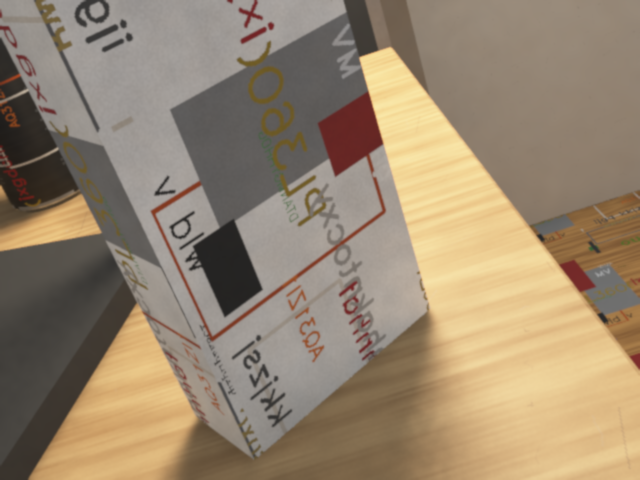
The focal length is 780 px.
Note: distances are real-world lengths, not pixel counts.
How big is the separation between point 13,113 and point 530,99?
1364mm

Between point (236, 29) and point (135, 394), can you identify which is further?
point (135, 394)

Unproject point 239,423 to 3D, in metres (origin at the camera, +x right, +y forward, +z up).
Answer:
(-0.028, 0.266, -0.063)

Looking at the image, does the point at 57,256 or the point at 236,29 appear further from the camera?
the point at 57,256

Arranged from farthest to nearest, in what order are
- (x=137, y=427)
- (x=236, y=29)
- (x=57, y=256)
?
(x=57, y=256) → (x=137, y=427) → (x=236, y=29)

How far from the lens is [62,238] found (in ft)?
1.620

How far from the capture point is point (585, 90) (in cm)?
168.9

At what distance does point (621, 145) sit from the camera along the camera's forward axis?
5.782 ft

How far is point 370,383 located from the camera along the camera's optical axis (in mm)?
291

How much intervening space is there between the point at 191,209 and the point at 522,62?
5.004 ft

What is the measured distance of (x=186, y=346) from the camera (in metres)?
0.261

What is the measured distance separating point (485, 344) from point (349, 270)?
0.059m

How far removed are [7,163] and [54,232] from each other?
0.204ft

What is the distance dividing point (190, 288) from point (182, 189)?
3.2 cm

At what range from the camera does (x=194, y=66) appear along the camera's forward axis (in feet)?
0.742

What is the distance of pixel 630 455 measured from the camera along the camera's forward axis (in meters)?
0.231

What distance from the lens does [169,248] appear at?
0.234m

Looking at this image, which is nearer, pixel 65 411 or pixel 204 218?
pixel 204 218

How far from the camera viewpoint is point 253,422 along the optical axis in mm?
270

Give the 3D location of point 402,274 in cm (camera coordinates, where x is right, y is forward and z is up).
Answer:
(3.2, 30.3, -1.3)

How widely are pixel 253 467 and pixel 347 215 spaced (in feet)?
0.310

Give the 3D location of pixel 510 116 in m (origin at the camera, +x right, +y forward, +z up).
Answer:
(0.415, 1.697, 0.269)

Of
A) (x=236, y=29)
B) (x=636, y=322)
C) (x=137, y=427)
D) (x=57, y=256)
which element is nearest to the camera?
(x=236, y=29)
